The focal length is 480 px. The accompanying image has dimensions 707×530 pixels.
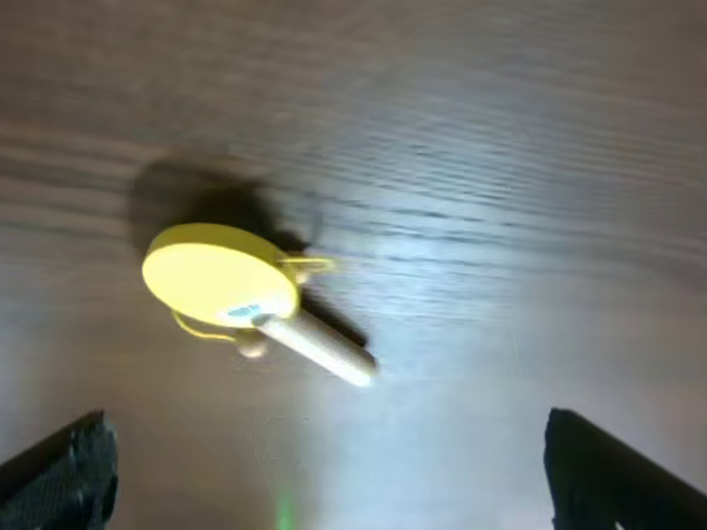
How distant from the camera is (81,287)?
163mm

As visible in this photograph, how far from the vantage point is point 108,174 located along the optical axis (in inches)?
5.38

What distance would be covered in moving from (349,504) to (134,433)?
15.1 centimetres

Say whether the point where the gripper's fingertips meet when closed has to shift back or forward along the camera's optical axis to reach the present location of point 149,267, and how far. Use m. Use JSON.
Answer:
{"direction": "forward", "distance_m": 0.050}

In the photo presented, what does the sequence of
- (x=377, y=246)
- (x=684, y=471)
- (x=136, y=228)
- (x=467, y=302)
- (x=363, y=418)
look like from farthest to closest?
(x=684, y=471) > (x=363, y=418) > (x=467, y=302) > (x=377, y=246) > (x=136, y=228)

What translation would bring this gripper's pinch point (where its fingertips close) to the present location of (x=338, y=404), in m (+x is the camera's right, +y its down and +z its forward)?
(-0.001, 0.033, 0.137)

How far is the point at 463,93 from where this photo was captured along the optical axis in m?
0.138

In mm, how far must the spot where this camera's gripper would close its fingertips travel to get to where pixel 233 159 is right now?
85

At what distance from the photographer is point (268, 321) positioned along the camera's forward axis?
0.167 metres

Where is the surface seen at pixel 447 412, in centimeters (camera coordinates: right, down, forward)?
(4.7, 7.6, 25.0)

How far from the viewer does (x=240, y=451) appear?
9.79 inches

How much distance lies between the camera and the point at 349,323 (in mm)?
194

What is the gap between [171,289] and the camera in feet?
0.502

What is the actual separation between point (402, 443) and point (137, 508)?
6.45 inches

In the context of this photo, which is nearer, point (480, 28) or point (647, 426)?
point (480, 28)

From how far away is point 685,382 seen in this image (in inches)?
10.30

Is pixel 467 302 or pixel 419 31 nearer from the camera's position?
pixel 419 31

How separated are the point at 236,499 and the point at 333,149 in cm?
23.7

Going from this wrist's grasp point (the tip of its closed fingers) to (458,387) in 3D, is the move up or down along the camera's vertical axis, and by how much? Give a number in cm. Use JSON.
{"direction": "down", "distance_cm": 2.5}

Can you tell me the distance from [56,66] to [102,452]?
0.313 ft

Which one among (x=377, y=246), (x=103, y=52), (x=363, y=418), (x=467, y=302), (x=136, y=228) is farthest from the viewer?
(x=363, y=418)

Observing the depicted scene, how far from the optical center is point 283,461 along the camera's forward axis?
0.261 metres

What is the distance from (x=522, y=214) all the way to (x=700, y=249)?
0.081 meters

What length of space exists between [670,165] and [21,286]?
0.226 m

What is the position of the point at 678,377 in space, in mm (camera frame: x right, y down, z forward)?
(167, 58, 257)

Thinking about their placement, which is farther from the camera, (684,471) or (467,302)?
(684,471)

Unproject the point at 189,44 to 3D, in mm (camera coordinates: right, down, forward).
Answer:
(-42, -56, 118)
